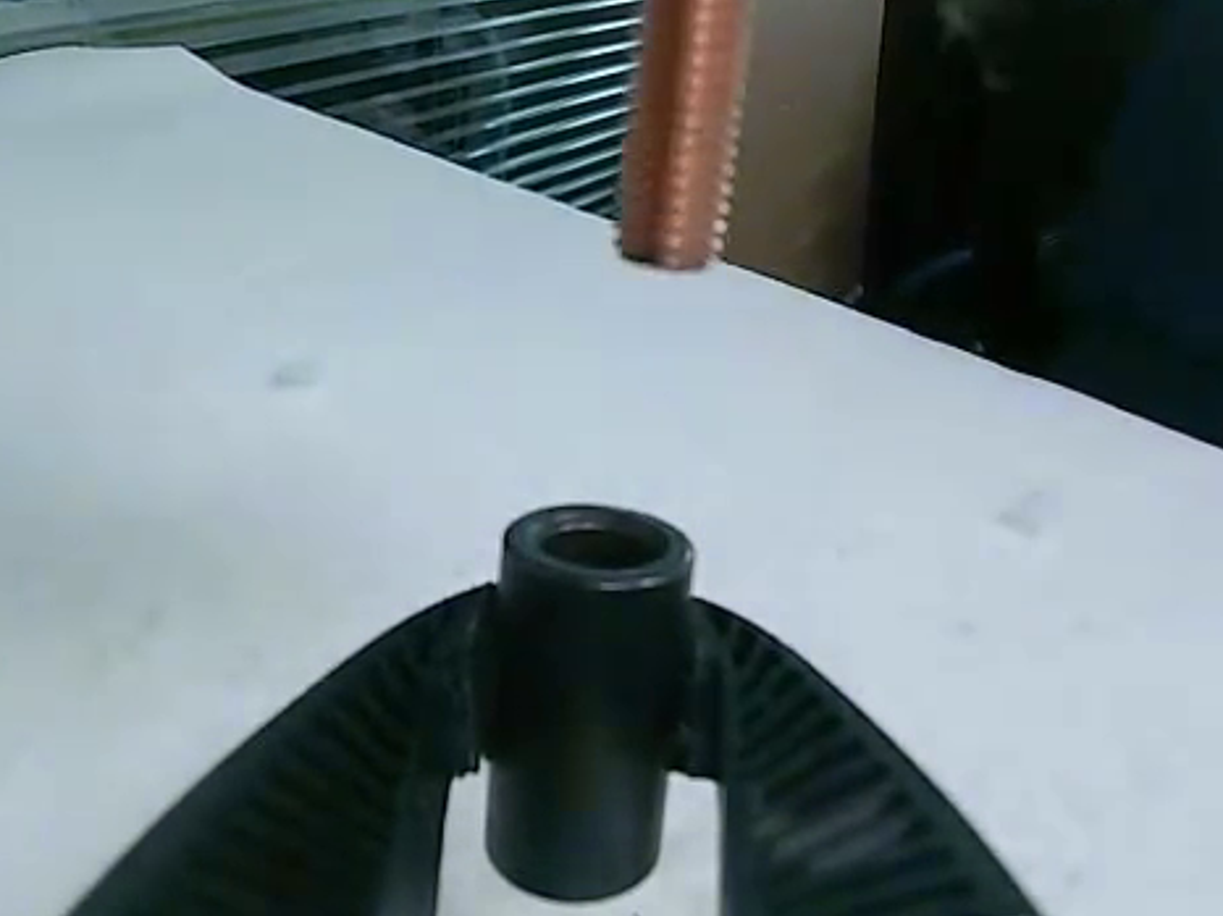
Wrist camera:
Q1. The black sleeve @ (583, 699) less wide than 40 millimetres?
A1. Yes

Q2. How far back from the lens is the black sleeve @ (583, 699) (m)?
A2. 0.116 metres

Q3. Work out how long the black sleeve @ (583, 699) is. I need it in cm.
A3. 4.1 centimetres

